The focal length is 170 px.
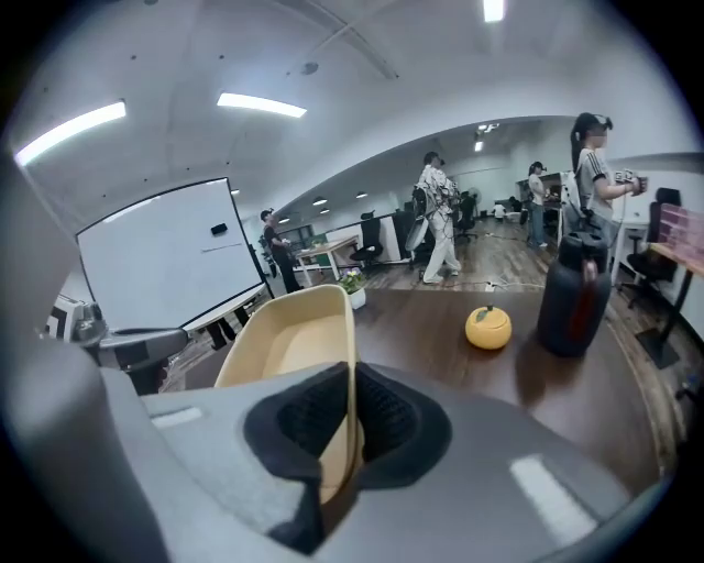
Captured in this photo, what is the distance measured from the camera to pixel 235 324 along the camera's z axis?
9.008 ft

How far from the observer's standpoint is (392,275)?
284.4cm

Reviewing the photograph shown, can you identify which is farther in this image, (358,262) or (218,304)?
(358,262)

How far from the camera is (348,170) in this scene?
9.952 ft

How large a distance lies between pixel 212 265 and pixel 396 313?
1226 millimetres

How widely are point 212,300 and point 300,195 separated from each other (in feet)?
12.189

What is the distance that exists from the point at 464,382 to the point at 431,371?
0.219 ft

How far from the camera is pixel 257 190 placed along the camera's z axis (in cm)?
447.4

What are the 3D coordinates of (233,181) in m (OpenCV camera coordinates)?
(-3.500, -2.926, 3.723)

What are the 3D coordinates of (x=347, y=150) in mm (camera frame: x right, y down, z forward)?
(-152, -2585, 2713)

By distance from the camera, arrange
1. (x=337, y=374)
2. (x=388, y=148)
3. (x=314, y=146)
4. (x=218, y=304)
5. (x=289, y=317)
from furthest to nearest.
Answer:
(x=314, y=146) > (x=388, y=148) > (x=218, y=304) > (x=289, y=317) > (x=337, y=374)

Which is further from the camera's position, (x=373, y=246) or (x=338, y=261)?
(x=338, y=261)

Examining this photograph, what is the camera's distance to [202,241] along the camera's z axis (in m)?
0.883

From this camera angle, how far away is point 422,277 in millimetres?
2413

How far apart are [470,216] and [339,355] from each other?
14.310ft

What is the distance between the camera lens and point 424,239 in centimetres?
244.8

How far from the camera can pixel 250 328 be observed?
15.1 cm

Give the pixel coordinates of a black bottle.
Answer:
(578, 291)
